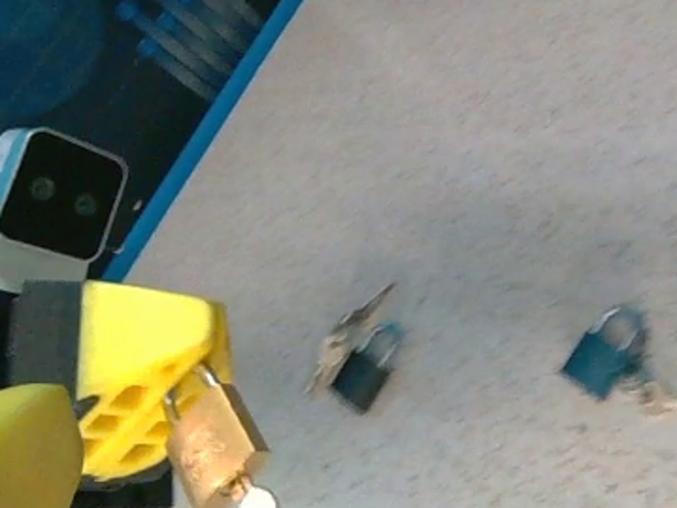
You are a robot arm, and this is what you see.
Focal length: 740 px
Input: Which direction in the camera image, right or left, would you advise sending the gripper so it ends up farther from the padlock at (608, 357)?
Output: Left
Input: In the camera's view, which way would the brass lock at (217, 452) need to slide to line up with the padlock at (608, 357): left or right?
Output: Right
